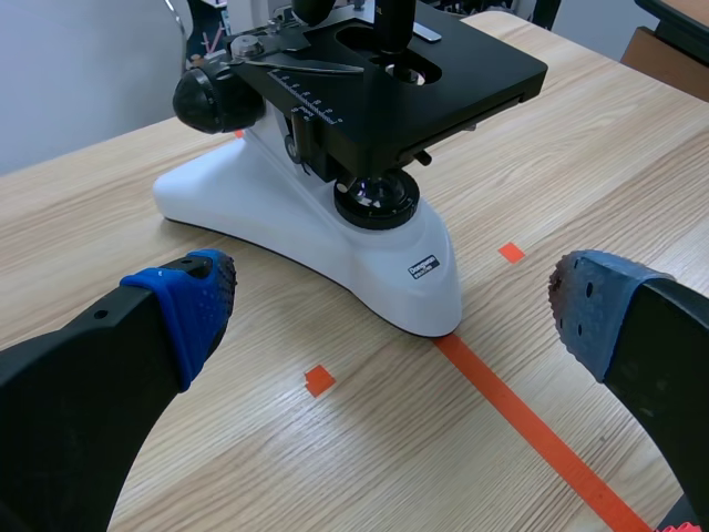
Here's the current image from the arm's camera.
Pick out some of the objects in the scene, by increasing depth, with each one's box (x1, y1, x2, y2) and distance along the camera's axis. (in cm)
white and black microscope: [154, 0, 547, 337], 22.3 cm
orange tape strip: [434, 335, 651, 532], 29.3 cm
orange tape square: [305, 365, 336, 398], 32.7 cm
orange tape square: [499, 243, 525, 264], 41.1 cm

